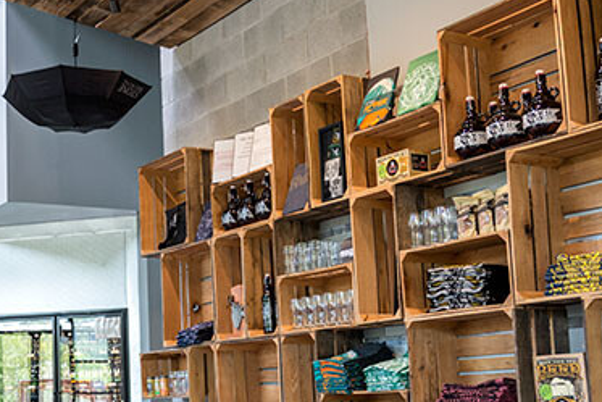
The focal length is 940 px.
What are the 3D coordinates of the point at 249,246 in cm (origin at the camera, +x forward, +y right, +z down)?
(556, -31, 27)

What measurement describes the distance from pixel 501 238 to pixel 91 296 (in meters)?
6.28

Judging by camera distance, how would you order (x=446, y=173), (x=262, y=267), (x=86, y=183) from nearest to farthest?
(x=446, y=173) → (x=262, y=267) → (x=86, y=183)

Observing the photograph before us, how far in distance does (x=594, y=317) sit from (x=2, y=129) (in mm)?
6253

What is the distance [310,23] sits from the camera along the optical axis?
18.7ft

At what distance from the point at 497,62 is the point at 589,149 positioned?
0.73m

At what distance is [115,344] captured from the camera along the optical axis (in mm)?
9576

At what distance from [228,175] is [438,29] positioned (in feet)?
5.67

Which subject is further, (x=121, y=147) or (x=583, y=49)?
(x=121, y=147)

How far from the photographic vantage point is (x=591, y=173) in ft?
13.6

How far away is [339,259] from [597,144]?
1.47 meters

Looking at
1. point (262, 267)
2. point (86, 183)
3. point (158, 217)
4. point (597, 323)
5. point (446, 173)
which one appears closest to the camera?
point (597, 323)

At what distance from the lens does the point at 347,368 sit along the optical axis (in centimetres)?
484

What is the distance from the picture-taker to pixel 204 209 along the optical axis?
616 centimetres

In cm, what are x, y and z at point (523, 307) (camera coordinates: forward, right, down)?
(400, 89, 44)

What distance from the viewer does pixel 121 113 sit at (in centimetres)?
649

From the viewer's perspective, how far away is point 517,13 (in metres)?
4.31

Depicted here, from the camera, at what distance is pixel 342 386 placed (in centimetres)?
484

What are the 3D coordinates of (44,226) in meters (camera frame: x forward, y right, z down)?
(9.46, -2.65, 0.25)

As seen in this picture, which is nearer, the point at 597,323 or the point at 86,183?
the point at 597,323

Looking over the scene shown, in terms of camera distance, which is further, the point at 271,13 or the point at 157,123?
the point at 157,123

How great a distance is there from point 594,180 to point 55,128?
3.68 meters

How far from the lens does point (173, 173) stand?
6.63m
